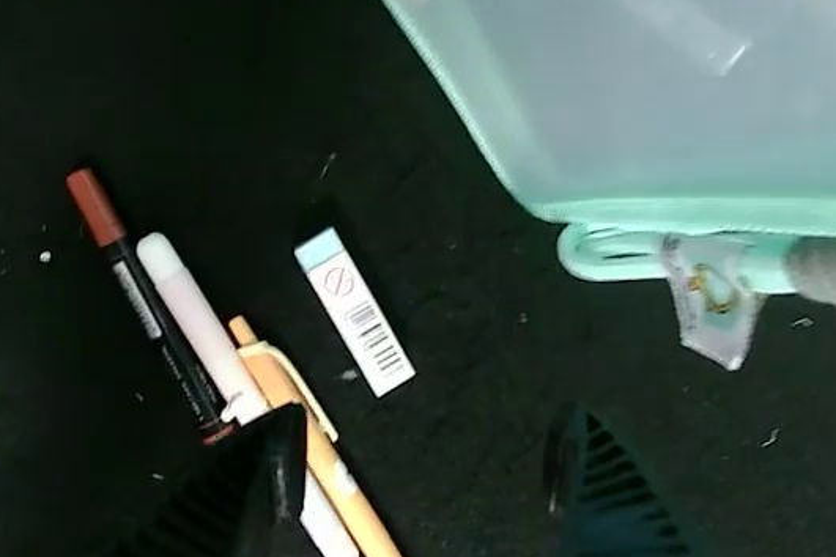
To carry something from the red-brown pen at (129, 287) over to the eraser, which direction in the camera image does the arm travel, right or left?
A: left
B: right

B

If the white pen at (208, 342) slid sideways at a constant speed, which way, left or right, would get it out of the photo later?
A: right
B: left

A

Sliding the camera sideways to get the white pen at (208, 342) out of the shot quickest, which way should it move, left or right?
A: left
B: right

B

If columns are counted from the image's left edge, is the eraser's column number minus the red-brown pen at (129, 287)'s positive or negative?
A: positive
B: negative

A

